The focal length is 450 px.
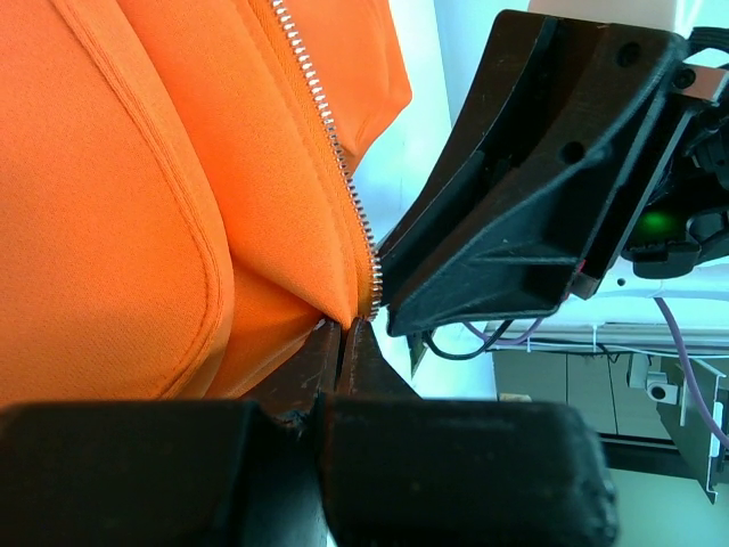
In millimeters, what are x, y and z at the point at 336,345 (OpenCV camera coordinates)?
(-7, 18, 120)

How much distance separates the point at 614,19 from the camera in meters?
0.15

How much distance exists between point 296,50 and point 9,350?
0.355ft

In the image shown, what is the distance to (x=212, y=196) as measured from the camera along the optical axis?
128 mm

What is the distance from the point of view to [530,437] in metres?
0.03

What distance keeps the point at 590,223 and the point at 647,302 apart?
64.6 cm

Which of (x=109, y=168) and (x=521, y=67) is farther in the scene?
(x=521, y=67)

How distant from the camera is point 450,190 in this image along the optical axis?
0.519 feet

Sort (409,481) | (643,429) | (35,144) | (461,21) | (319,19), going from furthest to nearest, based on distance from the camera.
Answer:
(643,429)
(461,21)
(319,19)
(35,144)
(409,481)

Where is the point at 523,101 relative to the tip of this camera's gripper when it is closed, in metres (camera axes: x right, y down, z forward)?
(0.065, -0.081, 0.015)

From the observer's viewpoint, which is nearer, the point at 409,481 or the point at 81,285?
the point at 409,481

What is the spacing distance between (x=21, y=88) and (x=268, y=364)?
95 millimetres

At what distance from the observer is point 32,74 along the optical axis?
0.357ft

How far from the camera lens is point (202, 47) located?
12.1cm

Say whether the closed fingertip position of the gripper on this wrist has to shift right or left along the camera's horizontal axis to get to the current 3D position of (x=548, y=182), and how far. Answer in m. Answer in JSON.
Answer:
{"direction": "right", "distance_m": 0.065}

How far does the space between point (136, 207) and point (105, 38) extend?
43 mm

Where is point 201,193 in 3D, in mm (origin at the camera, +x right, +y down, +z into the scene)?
(-46, -24, 126)

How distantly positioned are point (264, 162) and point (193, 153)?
0.02m

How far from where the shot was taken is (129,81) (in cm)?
11.6

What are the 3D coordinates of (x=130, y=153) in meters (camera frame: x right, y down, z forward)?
(-0.062, -0.033, 0.118)

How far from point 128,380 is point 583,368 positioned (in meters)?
3.60

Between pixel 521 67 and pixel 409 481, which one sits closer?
pixel 409 481

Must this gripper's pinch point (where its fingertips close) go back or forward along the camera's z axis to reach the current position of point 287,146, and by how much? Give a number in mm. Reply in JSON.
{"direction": "back", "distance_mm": 21}

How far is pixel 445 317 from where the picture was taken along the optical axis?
0.16 m

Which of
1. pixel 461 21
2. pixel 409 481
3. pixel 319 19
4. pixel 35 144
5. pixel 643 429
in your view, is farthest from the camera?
pixel 643 429

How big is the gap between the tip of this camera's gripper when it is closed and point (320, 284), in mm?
24

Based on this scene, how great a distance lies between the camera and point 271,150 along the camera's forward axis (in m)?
0.13
